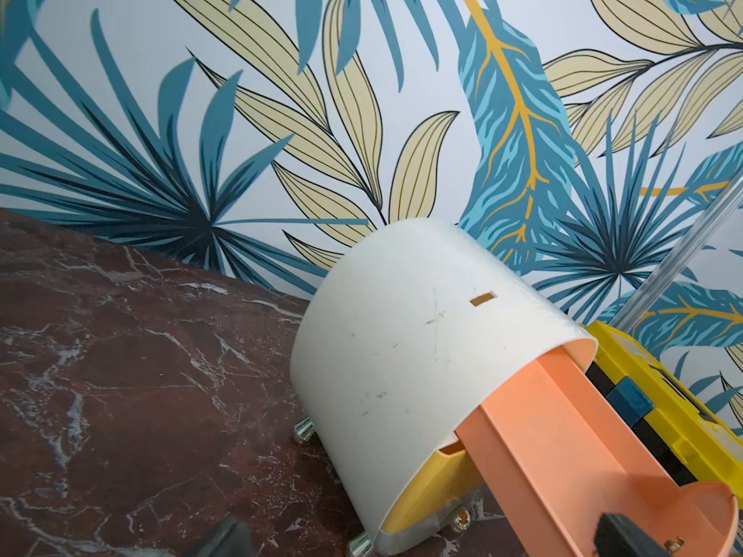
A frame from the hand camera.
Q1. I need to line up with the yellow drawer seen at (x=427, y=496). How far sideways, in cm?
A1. About 0.3 centimetres to the right, I think.

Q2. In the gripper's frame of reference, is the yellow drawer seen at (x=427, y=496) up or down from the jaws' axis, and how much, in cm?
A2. The gripper should go 11.9 centimetres down.

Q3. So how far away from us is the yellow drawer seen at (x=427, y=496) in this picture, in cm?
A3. About 24.4 centimetres.

